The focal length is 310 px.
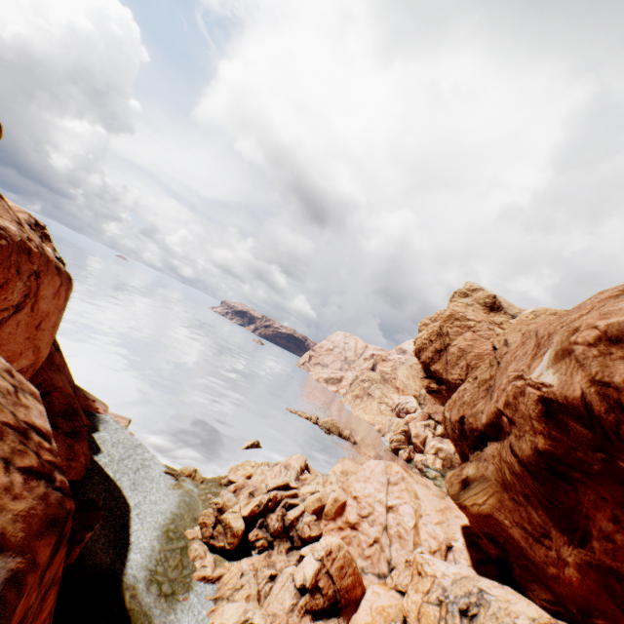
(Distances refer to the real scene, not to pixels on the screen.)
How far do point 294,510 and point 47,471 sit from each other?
25635mm

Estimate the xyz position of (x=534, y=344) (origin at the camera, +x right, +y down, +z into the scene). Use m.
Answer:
(11.04, 1.62, 15.46)

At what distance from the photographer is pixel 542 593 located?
13820mm

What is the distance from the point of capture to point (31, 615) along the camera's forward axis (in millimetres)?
3279

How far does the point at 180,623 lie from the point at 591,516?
19.9m

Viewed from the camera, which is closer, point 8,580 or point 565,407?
point 8,580

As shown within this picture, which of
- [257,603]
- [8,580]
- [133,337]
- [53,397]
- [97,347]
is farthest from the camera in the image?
[133,337]

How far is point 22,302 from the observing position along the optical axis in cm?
1677

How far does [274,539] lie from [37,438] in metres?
25.3

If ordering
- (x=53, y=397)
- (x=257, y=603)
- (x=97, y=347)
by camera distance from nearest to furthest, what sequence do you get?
(x=257, y=603) → (x=53, y=397) → (x=97, y=347)

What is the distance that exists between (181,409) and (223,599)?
28554mm

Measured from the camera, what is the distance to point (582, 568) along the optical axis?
40.7ft

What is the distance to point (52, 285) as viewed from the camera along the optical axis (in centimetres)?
1927

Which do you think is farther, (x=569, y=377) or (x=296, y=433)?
(x=296, y=433)

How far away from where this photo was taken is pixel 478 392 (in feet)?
68.1

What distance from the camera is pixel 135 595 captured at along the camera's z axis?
1571cm

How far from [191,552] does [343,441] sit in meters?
50.6

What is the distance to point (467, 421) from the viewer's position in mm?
18969

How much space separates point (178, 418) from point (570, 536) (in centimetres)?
3979

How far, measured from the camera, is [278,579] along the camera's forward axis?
19.4m

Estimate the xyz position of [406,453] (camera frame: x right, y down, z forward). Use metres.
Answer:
(22.75, 34.30, 75.44)

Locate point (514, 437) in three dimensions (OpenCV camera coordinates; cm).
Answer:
(938, 581, 1447)

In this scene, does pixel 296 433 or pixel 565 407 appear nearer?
pixel 565 407
